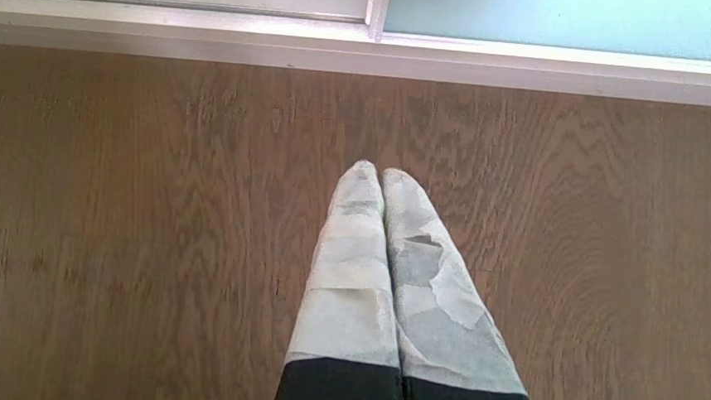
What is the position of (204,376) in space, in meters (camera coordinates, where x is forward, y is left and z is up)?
(0.574, 0.168, -0.195)

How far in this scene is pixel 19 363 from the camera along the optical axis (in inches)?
22.15

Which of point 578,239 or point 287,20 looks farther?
point 578,239

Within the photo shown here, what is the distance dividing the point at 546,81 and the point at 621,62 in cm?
7.9

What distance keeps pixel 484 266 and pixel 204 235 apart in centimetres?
32.0

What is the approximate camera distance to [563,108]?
0.642 meters

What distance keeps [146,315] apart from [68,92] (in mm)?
277

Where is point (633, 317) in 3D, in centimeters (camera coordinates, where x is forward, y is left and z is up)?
(62.1, -31.8, -13.5)

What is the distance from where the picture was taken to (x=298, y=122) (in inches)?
24.34

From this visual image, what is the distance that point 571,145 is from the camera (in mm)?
638

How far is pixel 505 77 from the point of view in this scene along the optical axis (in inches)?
24.32

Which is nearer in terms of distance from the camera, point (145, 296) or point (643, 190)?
point (145, 296)

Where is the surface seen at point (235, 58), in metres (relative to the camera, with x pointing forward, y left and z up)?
(0.610, 0.139, 0.163)

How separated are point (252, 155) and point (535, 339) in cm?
38.5

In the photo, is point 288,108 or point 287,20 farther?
point 288,108

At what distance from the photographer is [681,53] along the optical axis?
54.6cm

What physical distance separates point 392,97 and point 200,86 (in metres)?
0.225

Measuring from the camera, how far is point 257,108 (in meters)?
0.617

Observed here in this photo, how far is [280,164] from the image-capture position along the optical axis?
61.1 centimetres

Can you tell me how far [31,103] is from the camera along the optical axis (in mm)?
601

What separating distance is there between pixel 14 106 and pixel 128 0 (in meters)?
0.194
